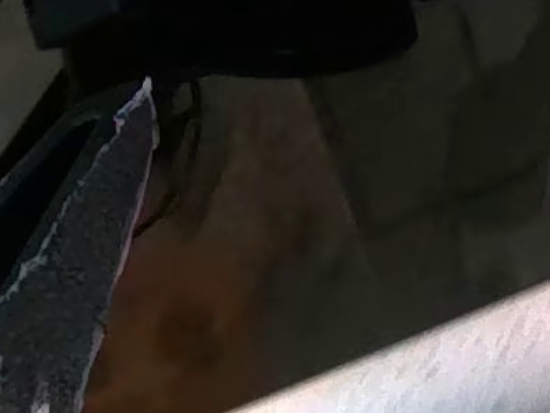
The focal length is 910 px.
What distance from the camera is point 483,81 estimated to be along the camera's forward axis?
6.98 inches

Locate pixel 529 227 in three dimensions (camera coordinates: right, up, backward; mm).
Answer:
(56, -5, -196)

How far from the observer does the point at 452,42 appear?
6.79 inches

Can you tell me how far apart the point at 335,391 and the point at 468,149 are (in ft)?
0.216

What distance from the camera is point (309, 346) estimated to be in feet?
0.663

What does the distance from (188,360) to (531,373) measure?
83 mm

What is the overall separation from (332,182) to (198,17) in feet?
0.141

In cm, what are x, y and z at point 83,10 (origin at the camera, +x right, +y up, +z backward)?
(-3.2, 3.4, -16.1)

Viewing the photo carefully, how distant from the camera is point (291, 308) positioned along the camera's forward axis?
0.647 ft

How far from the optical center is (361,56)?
17.1 cm

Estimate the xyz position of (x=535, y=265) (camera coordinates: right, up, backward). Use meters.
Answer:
(0.059, -0.013, -0.201)

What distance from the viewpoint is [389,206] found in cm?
18.8

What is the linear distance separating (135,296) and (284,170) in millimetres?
40

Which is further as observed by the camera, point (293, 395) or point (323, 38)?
point (293, 395)

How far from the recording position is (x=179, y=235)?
0.606 ft

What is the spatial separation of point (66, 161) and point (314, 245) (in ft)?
0.287

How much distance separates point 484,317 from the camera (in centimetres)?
20.6

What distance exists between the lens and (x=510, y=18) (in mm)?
171

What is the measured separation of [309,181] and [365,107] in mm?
19
